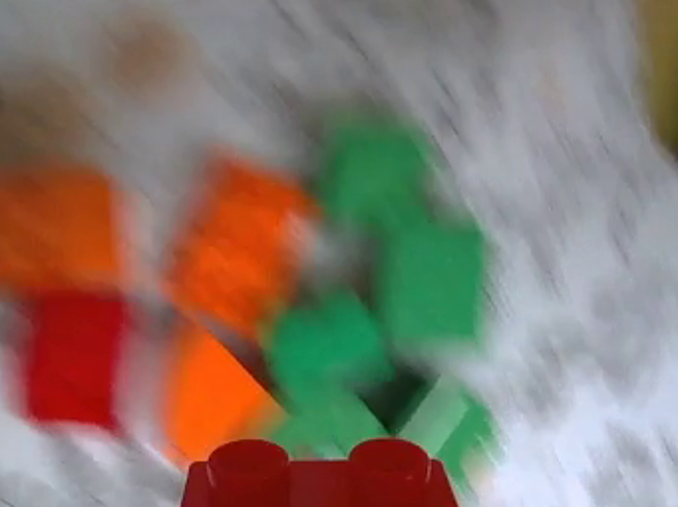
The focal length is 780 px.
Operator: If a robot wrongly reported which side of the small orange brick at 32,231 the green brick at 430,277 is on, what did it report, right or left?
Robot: left
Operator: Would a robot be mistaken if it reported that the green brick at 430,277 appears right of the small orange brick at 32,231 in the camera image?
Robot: no
